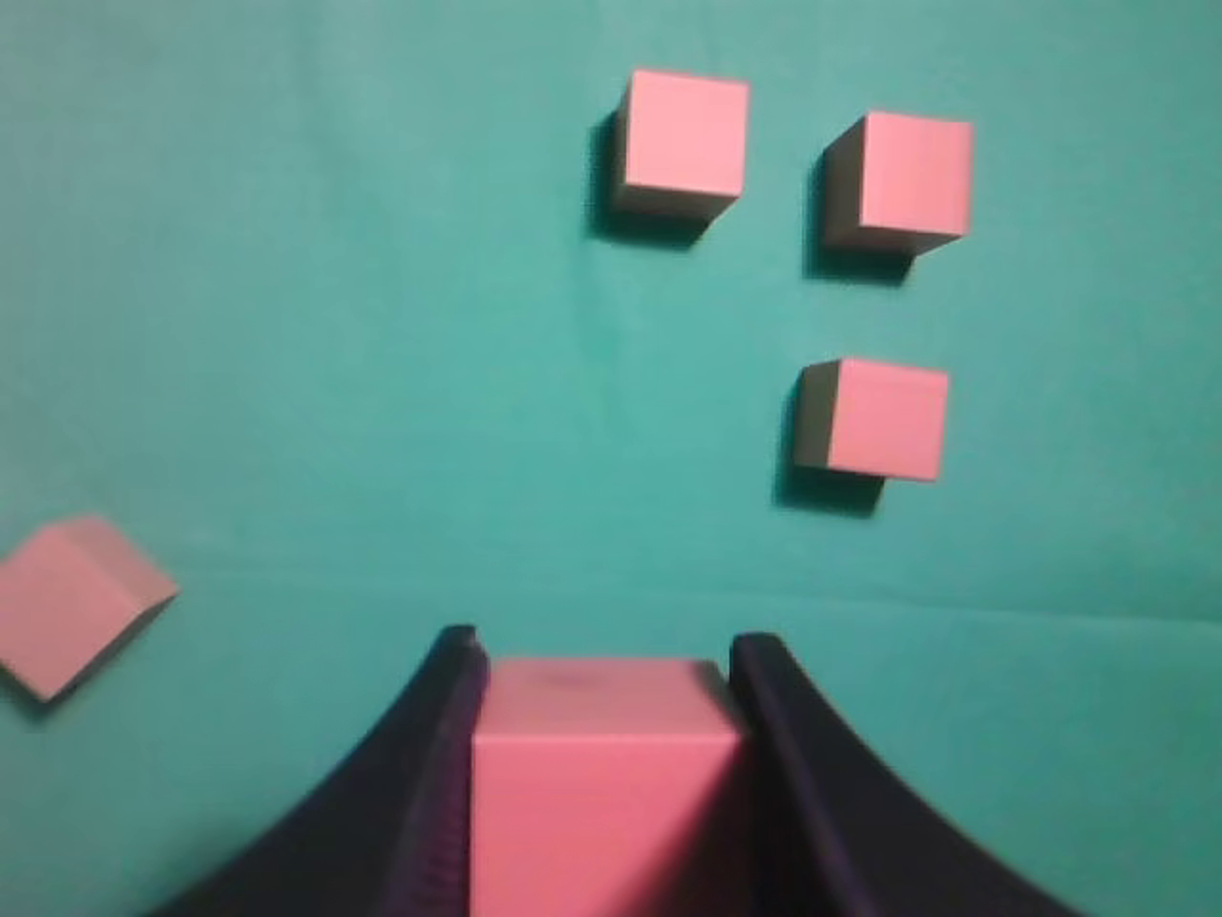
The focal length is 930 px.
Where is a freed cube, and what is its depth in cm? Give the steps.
Pixel: (898, 172)
Edges: (825, 178), (970, 188)
Size in pixels = √((970 - 825)² + (188 - 178)²) = 145 px
True size ≈ 3.8 cm
Distance = focal length × true size / size in pixels = 930 × 3.8 / 145 = 24.4 cm
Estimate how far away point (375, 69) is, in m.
0.253
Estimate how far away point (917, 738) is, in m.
0.275
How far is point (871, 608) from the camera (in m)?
0.272
